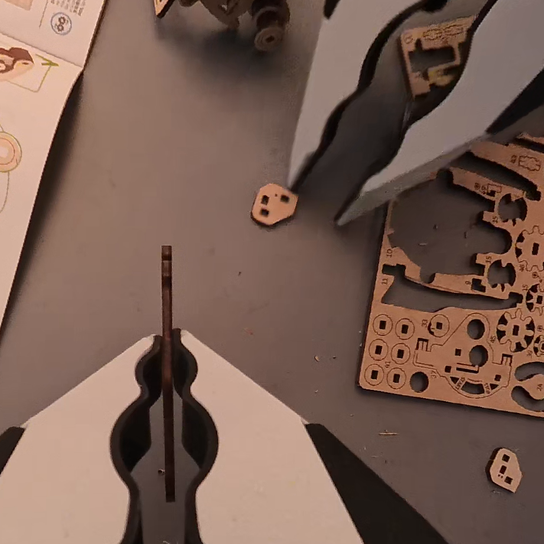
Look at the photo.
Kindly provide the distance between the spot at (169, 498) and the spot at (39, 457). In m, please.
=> 0.082 m.
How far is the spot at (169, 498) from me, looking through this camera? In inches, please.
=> 5.7 in.
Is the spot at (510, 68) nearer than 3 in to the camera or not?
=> No.
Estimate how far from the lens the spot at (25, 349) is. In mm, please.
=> 187 mm.
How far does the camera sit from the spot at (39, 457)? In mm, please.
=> 75 mm.
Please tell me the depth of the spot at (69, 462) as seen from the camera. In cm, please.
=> 7.5 cm.
